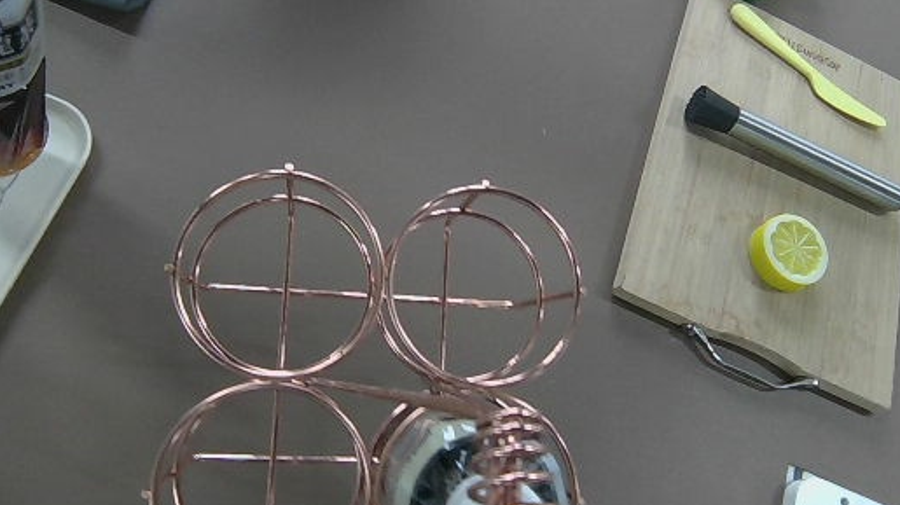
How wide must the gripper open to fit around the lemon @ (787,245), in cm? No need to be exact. 6 cm.
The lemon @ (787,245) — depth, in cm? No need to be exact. 59 cm.
